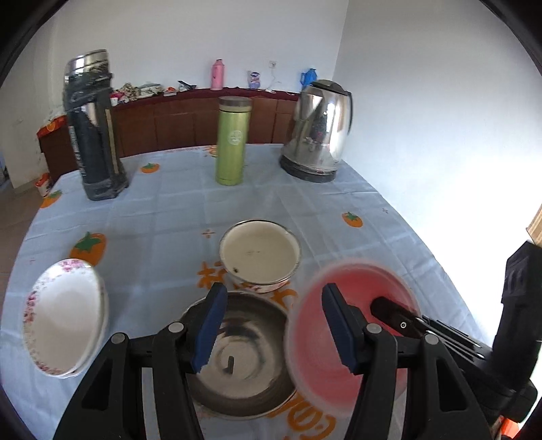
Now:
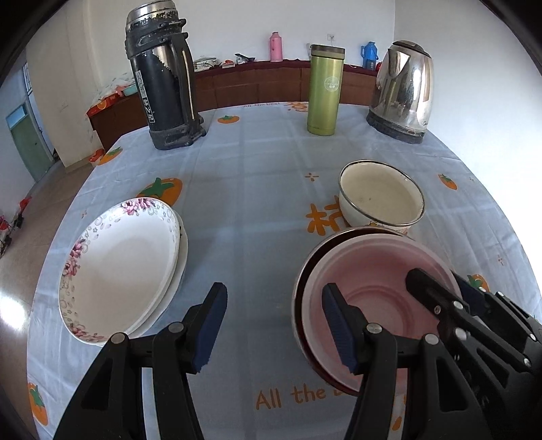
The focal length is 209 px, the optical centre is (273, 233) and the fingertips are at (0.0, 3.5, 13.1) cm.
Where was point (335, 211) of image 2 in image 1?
[223, 267]
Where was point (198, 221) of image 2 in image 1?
[117, 278]
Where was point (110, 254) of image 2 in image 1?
[57, 304]
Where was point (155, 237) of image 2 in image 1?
[86, 293]
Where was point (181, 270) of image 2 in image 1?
[105, 322]
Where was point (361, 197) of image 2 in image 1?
[249, 251]
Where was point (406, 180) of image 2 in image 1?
[287, 235]
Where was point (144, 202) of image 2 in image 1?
[76, 263]
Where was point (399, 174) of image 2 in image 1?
[281, 229]
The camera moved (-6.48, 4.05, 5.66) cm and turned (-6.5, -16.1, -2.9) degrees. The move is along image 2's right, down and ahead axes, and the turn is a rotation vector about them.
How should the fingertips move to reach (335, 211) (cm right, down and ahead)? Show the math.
In image 1: (223, 267)
Lens distortion: too large to triangulate
Depth by eye ≈ 24.8 cm
Right of the camera ≈ 7.7 cm
Down from the camera ≈ -2.7 cm
Offset = (right, down, depth) - fingertips = (7.7, -2.7, 24.8) - (0.0, 3.5, 13.1) = (7.7, -6.2, 11.7) cm
Between the fingers? no
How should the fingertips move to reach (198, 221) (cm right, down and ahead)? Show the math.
In image 1: (117, 278)
Lens distortion: too large to triangulate
Depth by eye ≈ 24.6 cm
Right of the camera ≈ -9.2 cm
Down from the camera ≈ -1.4 cm
Offset = (right, down, depth) - fingertips = (-9.2, -1.4, 24.6) - (0.0, 3.5, 13.1) = (-9.2, -4.9, 11.5) cm
Between the fingers? no
